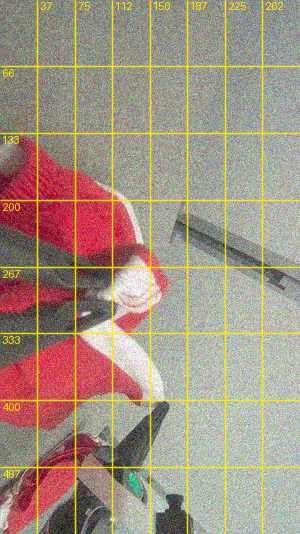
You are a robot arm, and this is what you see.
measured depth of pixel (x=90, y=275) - 0.093 m
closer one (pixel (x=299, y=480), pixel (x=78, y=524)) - pixel (x=78, y=524)
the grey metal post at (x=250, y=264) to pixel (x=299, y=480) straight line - 0.572 m
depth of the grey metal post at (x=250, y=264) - 0.613 m
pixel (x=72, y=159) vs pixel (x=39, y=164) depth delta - 0.037 m
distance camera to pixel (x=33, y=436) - 0.313 m
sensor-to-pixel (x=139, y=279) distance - 0.099 m
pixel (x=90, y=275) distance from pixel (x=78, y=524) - 0.274 m
